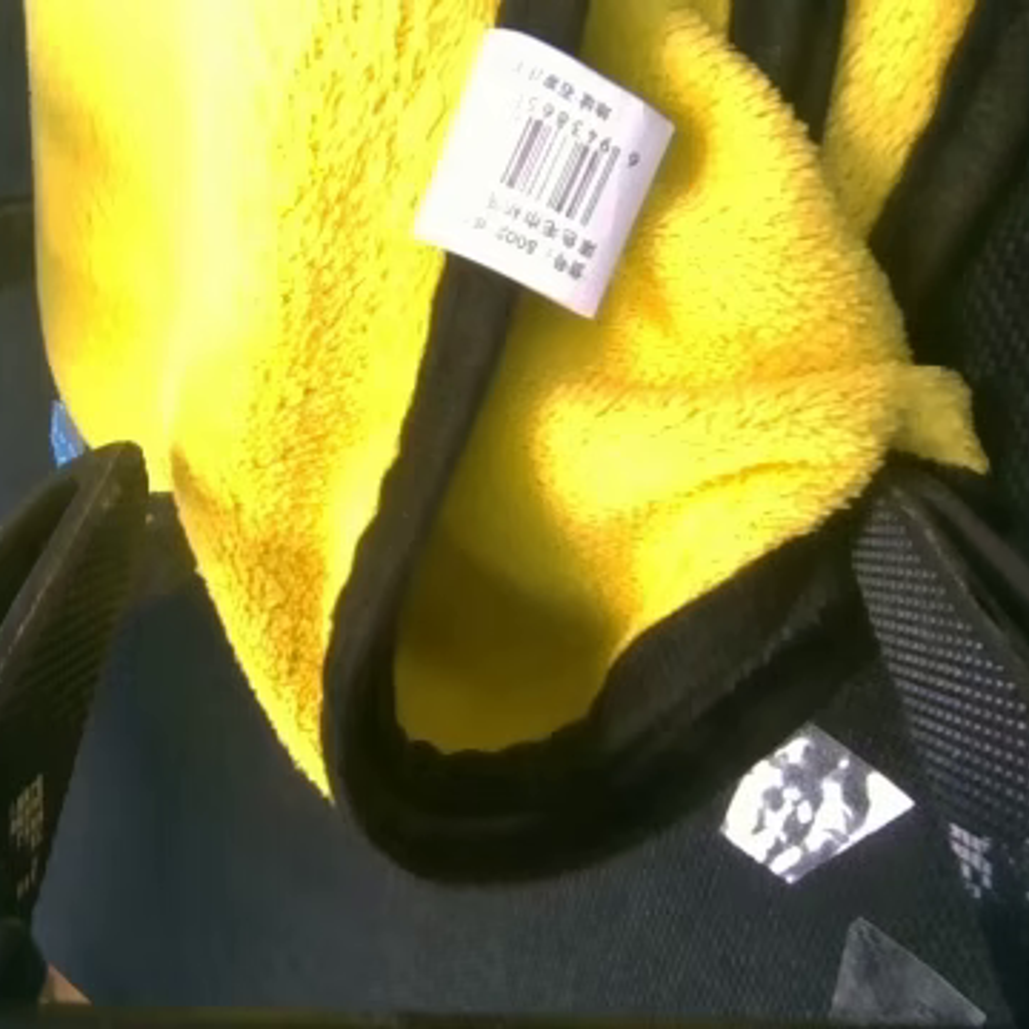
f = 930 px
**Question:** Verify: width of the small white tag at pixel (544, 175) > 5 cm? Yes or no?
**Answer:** no

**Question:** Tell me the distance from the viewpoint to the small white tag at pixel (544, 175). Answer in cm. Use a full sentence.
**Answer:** The camera sees the small white tag at pixel (544, 175) at a depth of 9.6 cm.

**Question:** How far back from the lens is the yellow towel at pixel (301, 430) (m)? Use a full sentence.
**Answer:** The yellow towel at pixel (301, 430) has a depth from the camera of 0.110 m.

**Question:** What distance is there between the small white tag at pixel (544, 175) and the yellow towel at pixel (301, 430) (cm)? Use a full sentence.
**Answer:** The actual distance between the small white tag at pixel (544, 175) and the yellow towel at pixel (301, 430) is close to 3.9 cm.

